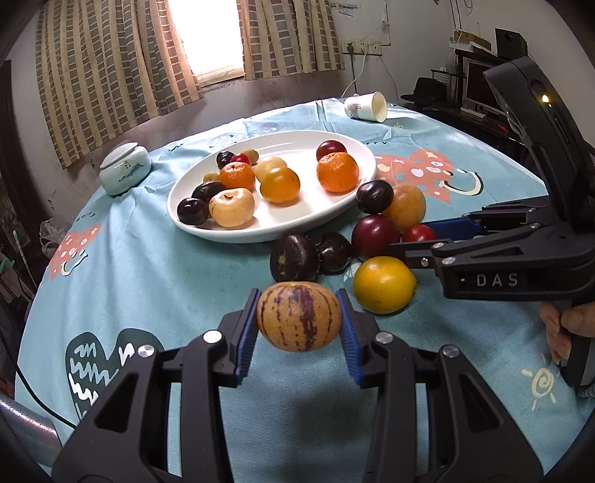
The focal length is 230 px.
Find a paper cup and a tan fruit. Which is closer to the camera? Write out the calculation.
Paper cup: pixel (370, 106), depth ≈ 40.7 cm
Tan fruit: pixel (298, 315), depth ≈ 9.0 cm
Depths: 9.0 < 40.7
Closer: tan fruit
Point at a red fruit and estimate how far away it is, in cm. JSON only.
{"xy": [375, 232], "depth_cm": 15.9}
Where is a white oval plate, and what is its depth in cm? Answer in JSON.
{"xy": [277, 143], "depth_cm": 35.1}
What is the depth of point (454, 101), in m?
1.018
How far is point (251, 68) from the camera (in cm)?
75.9
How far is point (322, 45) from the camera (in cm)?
73.6
